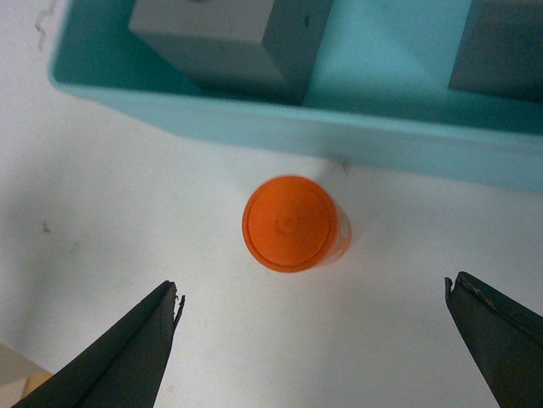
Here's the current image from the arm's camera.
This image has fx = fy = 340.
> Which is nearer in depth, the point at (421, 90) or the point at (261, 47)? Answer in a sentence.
When the point at (421, 90) and the point at (261, 47) are compared by distance to the camera, the closer is the point at (261, 47).
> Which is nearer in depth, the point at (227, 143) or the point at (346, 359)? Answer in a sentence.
When the point at (227, 143) and the point at (346, 359) are compared by distance to the camera, the closer is the point at (346, 359).
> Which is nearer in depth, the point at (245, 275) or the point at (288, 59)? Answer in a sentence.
When the point at (245, 275) and the point at (288, 59) are compared by distance to the camera, the closer is the point at (288, 59).
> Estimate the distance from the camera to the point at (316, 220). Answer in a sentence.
Relative to the camera, the point at (316, 220) sits at a depth of 15.4 centimetres.
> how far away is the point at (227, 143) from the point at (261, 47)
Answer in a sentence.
The distance of the point at (261, 47) from the point at (227, 143) is about 9.1 centimetres.
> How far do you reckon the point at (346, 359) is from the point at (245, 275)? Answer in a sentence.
Taking depth into account, the point at (346, 359) and the point at (245, 275) are 8.8 centimetres apart.
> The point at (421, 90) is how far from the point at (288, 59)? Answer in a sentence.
The direct distance between the point at (288, 59) and the point at (421, 90) works out to 9.2 centimetres.
